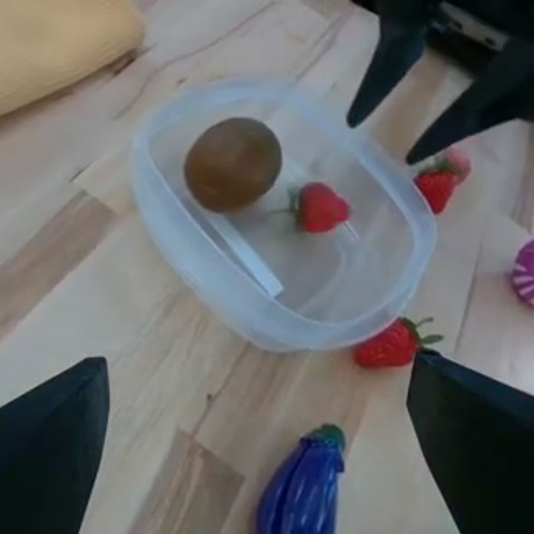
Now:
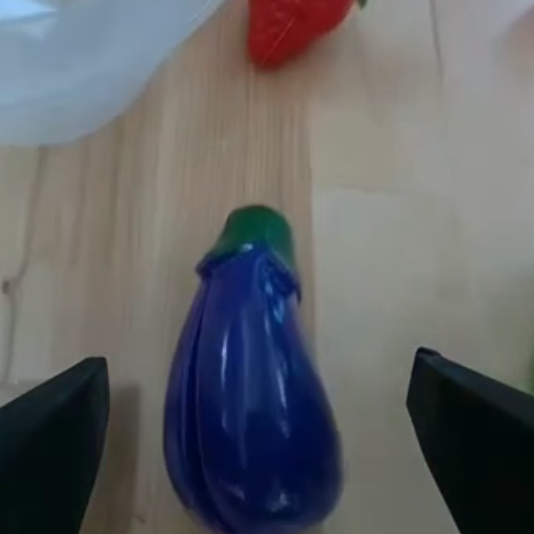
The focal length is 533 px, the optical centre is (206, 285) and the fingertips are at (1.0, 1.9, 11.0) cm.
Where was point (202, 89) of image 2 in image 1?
[326, 360]
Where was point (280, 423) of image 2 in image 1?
out of view
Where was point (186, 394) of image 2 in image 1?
[279, 496]
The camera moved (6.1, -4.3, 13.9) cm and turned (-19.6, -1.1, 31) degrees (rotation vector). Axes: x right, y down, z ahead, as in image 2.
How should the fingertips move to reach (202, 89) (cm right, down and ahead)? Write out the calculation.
Same point in image 1: (326, 360)
Lens distortion: small
With the camera's turn undone = (326, 360) rotated by (19.6, 1.1, -31) degrees = (313, 106)
Parallax in x = 313 - 202 = 111 px
Pixels from centre = 313 - 206 = 107 px
Depth = (focal length · move right - pixels from centre · move ahead) / parallax = (533 · 6.1 - 107 · 13.9) / 111 = (3251.3 - 1487.3) / 111 = 1764 / 111 = 15.9 cm
Right of the camera = (x - centre x) · depth / focal length = (202 - 206) · 15.9 / 533 = -0.1 cm
Down from the camera = (y - centre y) · depth / focal length = (89 - 285) · 15.9 / 533 = -5.8 cm
From the fingertips = (right, down, depth) - fingertips = (-0.1, -5.8, 15.9) - (1.0, 1.9, 11.0) = (-1.1, -7.7, 4.9) cm
Would the fingertips close on that exact spot? no
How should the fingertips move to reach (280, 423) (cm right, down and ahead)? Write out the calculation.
Same point in image 1: out of view, so can't triangulate
Depth ≈ 9.8 cm
Right of the camera = (x - centre x) · depth / focal length = (280 - 206) · 9.8 / 533 = 1.4 cm
Down from the camera = (y - centre y) · depth / focal length = (423 - 285) · 9.8 / 533 = 2.5 cm
From the fingertips = (right, down, depth) - fingertips = (1.4, 2.5, 9.8) - (1.0, 1.9, 11.0) = (0.4, 0.6, -1.2) cm
Would the fingertips close on that exact spot? yes
